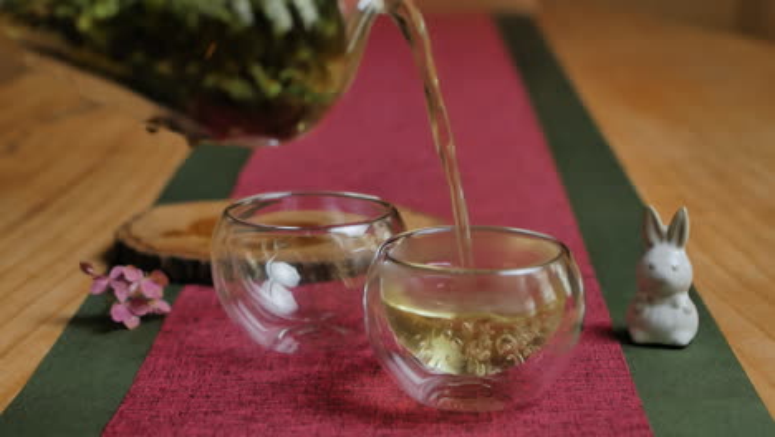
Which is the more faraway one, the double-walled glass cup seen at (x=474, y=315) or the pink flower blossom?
the pink flower blossom
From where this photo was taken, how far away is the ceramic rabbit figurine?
approx. 24.0 in
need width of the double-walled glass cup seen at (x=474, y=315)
approx. 2.7 in
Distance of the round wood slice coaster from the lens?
approx. 29.1 in
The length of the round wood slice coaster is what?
approx. 5.2 in
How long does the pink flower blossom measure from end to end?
approx. 1.4 in
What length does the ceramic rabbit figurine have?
approx. 1.9 in
